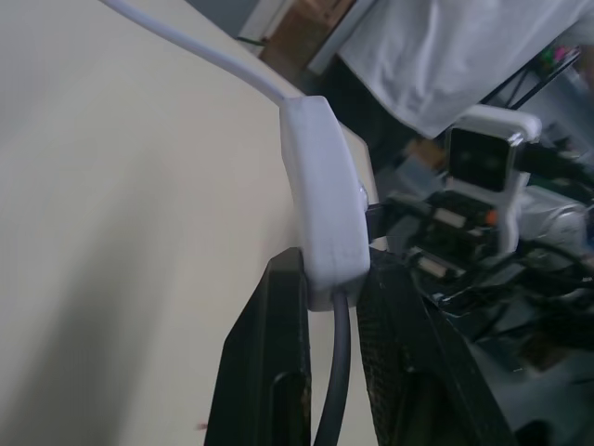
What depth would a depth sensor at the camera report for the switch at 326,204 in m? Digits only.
0.081

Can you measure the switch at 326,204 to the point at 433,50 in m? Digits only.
0.950

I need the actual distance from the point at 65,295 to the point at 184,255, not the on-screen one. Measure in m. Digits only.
0.075

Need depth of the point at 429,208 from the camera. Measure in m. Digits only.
0.240

